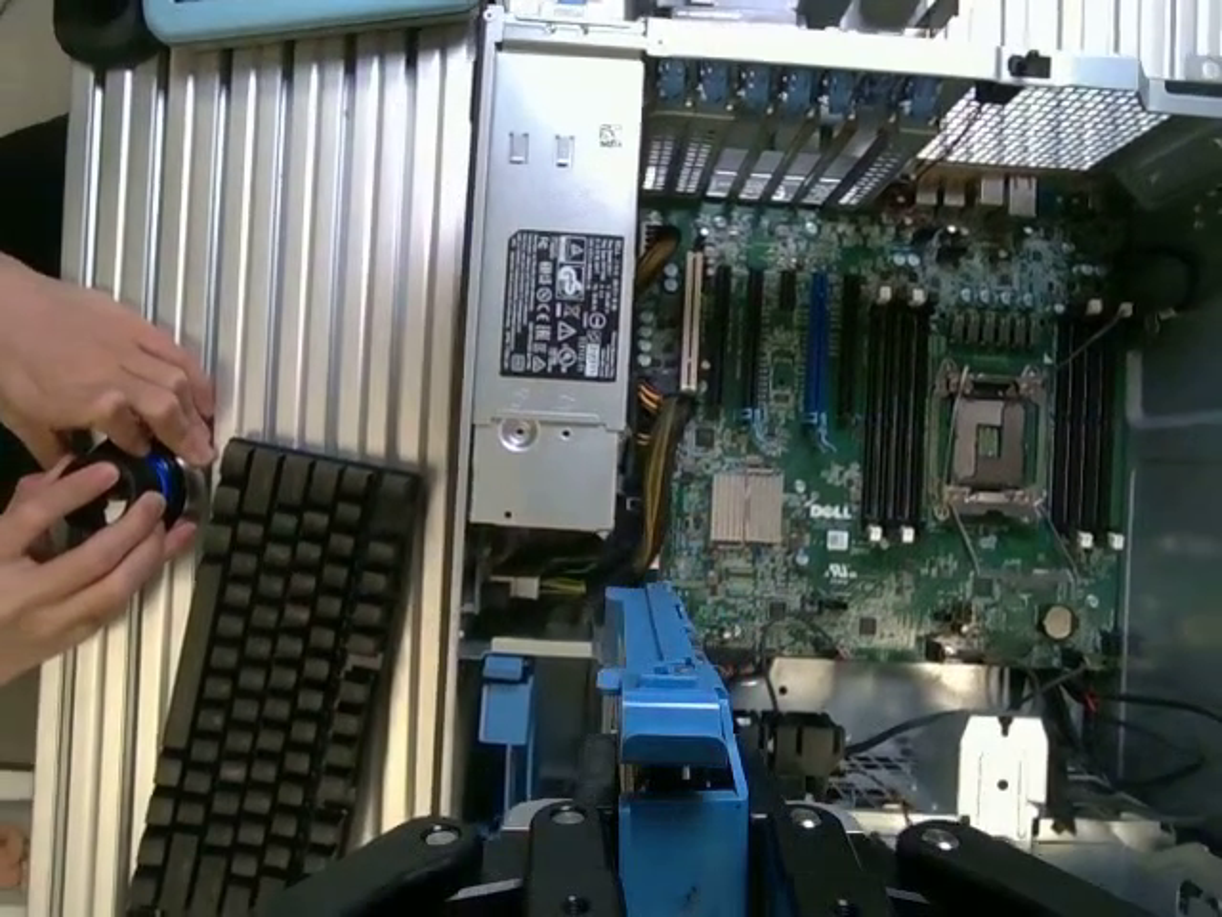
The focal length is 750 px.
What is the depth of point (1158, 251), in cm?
46.3
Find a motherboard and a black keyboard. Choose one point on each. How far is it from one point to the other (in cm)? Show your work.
Motherboard: at (877, 421), depth ≈ 48.2 cm
Black keyboard: at (287, 650), depth ≈ 45.5 cm
Offset in the image plane ≈ 39.4 cm
Depth offset = 48.2 − 45.5 = 2.7 cm
Straight-line distance = √(offset in the image plane² + depth offset²) = √(39.4² + 2.7²) = 39.5 cm
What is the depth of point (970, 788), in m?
0.40
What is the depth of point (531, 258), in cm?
32.9
